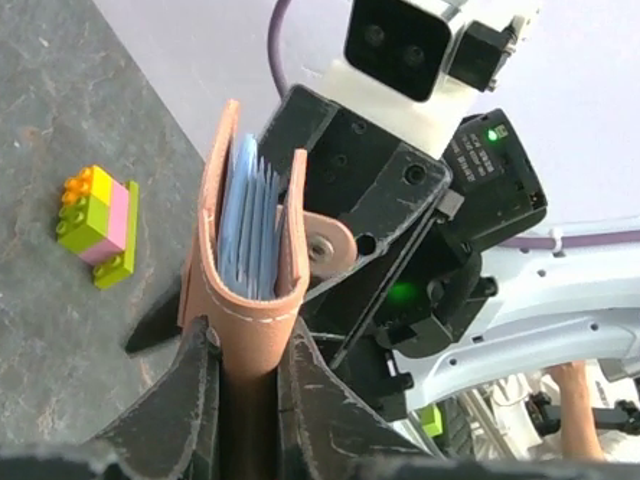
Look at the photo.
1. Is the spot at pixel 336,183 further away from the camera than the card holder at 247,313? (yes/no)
yes
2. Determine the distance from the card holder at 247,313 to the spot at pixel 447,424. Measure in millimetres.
1100
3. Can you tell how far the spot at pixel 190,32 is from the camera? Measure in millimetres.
706
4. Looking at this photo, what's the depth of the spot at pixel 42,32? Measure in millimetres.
544
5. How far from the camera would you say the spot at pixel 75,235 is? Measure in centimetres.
43.4
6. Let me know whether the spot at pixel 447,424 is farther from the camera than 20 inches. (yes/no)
yes
